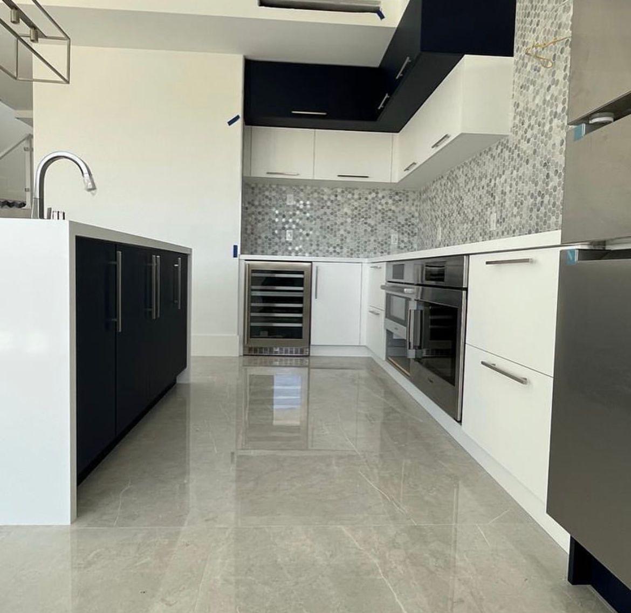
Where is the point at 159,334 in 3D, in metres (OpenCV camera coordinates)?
(-0.77, 0.14, 2.57)

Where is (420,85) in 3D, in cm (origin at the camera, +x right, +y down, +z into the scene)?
(69, -144, 339)

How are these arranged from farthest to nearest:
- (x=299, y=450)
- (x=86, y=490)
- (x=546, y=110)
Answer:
(x=546, y=110) > (x=299, y=450) > (x=86, y=490)

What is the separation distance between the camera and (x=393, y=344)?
135 inches

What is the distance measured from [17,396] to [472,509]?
1.37 meters

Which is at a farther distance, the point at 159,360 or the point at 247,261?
the point at 247,261

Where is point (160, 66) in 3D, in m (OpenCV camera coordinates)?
(-1.22, -1.90, 4.12)

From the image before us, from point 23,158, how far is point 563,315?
765 centimetres

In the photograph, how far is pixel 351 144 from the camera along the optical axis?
15.2 ft

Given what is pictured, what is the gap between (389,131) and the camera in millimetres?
4629

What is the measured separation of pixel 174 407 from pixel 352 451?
1.07 m

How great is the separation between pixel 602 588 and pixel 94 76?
14.8 feet

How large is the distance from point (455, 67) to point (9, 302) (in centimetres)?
268

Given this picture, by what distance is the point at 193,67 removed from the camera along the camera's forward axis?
4141 mm

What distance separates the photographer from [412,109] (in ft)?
12.9

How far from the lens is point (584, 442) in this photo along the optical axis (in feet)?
3.62

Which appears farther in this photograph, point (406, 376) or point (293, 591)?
point (406, 376)

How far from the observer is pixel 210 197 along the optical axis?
4230mm

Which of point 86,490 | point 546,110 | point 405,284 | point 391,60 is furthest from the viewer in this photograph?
point 391,60

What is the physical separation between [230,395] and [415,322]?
1127 millimetres

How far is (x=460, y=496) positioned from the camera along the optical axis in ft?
5.59

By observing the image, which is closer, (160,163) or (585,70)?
(585,70)

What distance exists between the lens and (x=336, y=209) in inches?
195
